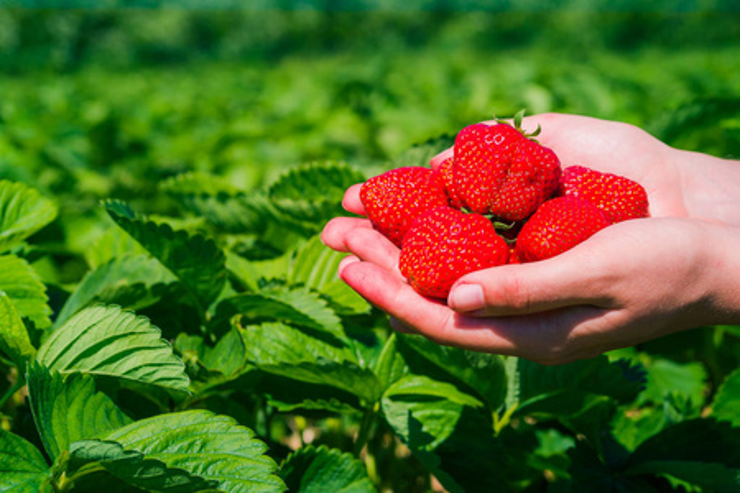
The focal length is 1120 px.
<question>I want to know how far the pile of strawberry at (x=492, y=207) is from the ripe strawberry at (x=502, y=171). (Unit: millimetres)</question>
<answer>19 millimetres</answer>
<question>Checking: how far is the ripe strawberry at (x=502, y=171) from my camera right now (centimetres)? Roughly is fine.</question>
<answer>50 centimetres</answer>
